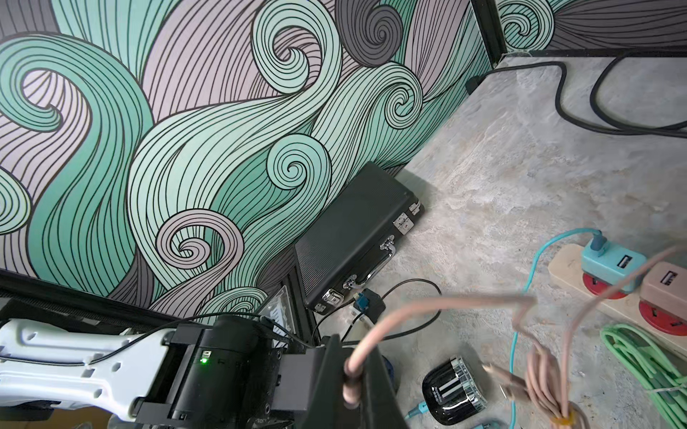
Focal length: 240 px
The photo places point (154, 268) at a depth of 53.2 centimeters.
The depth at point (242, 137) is 48.9 centimeters.
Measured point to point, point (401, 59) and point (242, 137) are 38.3 centimeters apart.
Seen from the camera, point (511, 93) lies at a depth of 50.9 centimeters.
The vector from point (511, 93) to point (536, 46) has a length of 10.6 centimeters.
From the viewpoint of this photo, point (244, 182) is 52.9 centimeters away.
